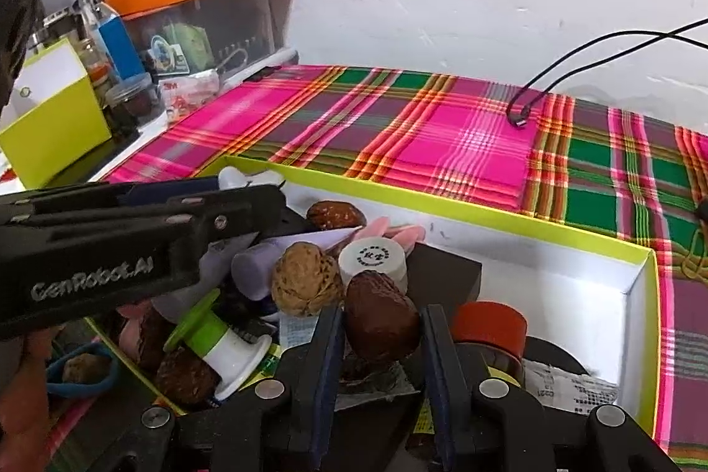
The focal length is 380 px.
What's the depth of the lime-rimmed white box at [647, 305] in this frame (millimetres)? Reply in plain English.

Measured from the camera, the lime-rimmed white box at [647, 305] is 145 millimetres away.

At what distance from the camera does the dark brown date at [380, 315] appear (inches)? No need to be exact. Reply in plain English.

From where the picture was taken, the dark brown date at [380, 315] is about 5 inches away.

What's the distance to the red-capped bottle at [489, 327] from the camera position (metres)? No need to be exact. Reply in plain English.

In this image, the depth of the red-capped bottle at [489, 327] is roughly 0.12 metres.

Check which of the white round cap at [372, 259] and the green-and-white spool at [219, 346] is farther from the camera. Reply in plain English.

Of the white round cap at [372, 259] and the green-and-white spool at [219, 346], the more remote from the camera is the white round cap.

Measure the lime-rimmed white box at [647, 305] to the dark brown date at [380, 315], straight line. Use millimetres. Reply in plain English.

The lime-rimmed white box at [647, 305] and the dark brown date at [380, 315] are 127 millimetres apart.

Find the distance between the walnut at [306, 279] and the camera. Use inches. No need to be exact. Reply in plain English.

The estimated depth of the walnut at [306, 279] from the camera is 5 inches.

